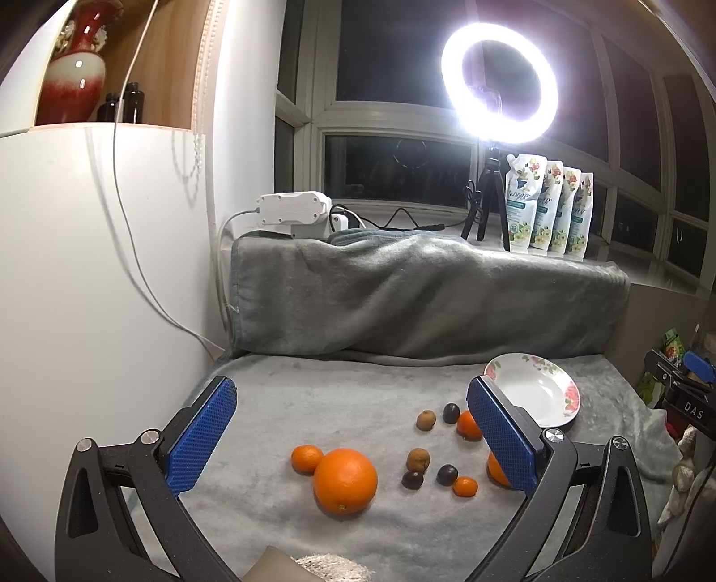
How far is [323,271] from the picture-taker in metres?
0.413

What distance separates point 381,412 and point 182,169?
0.449 meters

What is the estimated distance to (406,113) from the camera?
0.919 metres

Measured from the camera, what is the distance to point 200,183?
0.359 metres

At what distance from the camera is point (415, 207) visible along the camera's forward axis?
43.50 inches

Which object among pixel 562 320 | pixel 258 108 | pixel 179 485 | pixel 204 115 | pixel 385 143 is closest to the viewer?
pixel 179 485

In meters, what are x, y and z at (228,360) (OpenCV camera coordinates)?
(-0.215, 0.109, 0.434)

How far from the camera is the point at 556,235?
538 millimetres

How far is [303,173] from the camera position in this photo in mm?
1024

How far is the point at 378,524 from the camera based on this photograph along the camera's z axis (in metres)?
0.205

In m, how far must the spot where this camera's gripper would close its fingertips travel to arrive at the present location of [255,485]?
0.231

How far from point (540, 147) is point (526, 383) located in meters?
1.126

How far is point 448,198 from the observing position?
1.102 metres

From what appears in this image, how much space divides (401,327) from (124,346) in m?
0.405

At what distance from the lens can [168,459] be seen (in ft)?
0.190

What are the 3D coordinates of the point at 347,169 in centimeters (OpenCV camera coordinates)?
(-2.5, -54.7, 109.2)

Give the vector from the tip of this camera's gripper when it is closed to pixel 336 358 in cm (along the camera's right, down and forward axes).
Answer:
(-2.8, 7.1, 33.9)

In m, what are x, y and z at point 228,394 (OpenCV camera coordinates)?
(-0.052, 0.041, 0.102)

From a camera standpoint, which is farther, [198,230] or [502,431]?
[198,230]

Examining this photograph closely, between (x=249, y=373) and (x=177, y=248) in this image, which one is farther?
(x=249, y=373)

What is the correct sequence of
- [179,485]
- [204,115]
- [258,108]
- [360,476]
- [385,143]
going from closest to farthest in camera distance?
[179,485] < [360,476] < [204,115] < [258,108] < [385,143]

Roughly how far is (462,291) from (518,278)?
0.344ft

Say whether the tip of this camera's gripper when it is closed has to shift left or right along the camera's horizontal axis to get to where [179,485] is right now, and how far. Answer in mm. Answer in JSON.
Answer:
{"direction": "left", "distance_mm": 53}

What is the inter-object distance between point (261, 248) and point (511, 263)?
0.410 meters

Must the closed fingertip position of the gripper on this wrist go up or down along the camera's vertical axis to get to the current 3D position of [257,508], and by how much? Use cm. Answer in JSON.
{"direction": "down", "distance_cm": 18.5}

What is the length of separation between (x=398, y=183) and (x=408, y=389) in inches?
37.20
